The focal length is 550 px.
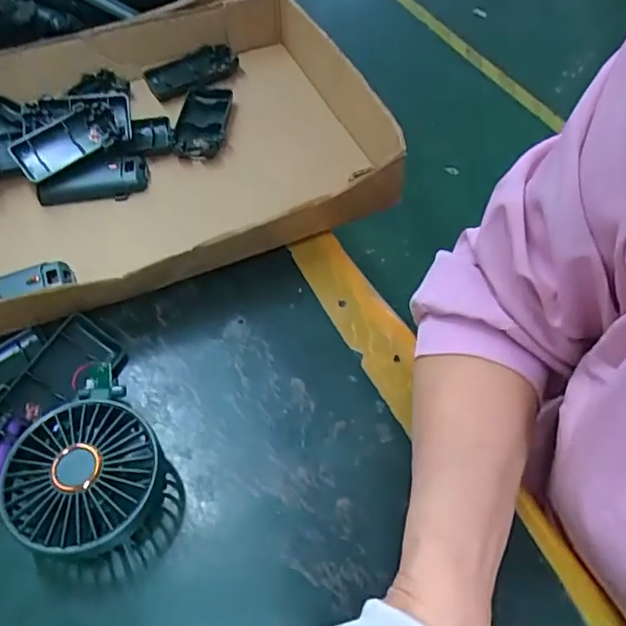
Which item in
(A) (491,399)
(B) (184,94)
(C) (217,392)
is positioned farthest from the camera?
(B) (184,94)

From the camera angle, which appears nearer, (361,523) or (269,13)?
(361,523)

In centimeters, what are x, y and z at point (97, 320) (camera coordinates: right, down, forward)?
(-16.2, 0.6, 41.0)

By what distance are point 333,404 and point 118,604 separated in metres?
0.172

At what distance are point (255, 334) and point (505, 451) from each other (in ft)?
0.625

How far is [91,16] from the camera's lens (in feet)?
2.017

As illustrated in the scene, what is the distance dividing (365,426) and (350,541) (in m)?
0.073

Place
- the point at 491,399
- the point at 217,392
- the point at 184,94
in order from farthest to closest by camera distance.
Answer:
the point at 184,94, the point at 217,392, the point at 491,399

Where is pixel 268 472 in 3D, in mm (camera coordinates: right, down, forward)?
(-28, 100, 343)

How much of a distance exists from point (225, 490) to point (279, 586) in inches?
2.54

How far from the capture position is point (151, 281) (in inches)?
15.22

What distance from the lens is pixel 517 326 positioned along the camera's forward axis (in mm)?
312

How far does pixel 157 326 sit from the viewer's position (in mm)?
408

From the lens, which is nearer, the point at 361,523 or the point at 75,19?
the point at 361,523

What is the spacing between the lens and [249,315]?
1.347ft

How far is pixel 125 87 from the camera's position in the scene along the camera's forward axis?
0.557 metres

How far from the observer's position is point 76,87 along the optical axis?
548mm

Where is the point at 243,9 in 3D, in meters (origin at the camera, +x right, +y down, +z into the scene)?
(-0.070, -0.305, 0.563)

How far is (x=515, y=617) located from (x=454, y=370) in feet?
0.444

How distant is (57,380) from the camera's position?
0.361 metres

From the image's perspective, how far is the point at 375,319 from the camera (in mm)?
406

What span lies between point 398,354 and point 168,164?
277mm

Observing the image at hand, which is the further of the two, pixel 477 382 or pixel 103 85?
pixel 103 85
